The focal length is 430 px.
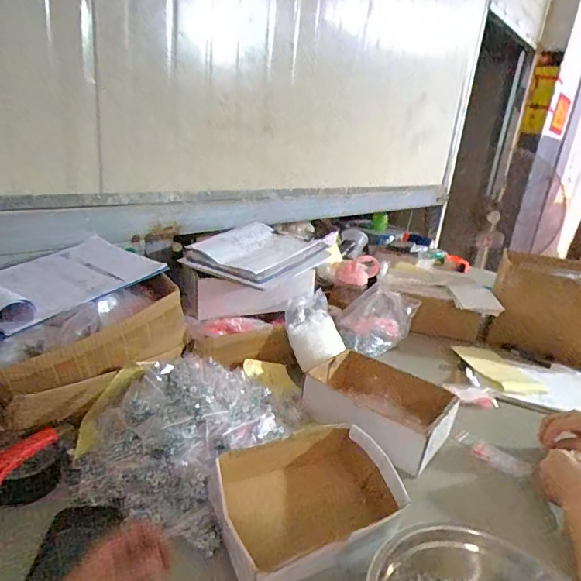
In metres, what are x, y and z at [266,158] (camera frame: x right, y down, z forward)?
(-0.080, -0.447, 1.465)

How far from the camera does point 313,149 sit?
5.119ft

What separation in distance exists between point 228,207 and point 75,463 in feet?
2.66

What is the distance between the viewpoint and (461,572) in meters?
0.54

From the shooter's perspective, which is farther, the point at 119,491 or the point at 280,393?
the point at 280,393

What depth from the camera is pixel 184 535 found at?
572 millimetres

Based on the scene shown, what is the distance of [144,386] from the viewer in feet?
2.40

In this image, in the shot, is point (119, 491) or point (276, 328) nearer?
point (119, 491)

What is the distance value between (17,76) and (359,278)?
104.2 cm

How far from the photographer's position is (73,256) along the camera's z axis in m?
0.89

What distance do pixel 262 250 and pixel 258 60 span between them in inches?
22.47

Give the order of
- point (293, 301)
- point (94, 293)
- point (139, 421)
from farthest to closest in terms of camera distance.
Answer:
point (293, 301) > point (94, 293) > point (139, 421)

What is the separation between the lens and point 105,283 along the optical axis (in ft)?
2.64

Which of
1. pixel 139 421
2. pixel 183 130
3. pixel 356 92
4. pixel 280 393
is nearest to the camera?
pixel 139 421

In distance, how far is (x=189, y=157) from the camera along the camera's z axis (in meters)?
1.26

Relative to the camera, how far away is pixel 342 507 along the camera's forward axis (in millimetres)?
654

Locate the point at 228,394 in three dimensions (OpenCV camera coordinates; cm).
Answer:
(-10.7, 18.1, 75.3)

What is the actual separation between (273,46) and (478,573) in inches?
50.27

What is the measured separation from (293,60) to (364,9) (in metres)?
0.70

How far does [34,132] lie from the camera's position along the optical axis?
2.324ft

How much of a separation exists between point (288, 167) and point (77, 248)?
2.843ft

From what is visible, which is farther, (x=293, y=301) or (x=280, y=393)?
(x=293, y=301)

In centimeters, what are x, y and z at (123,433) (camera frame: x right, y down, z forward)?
(-25.8, 22.1, 66.9)
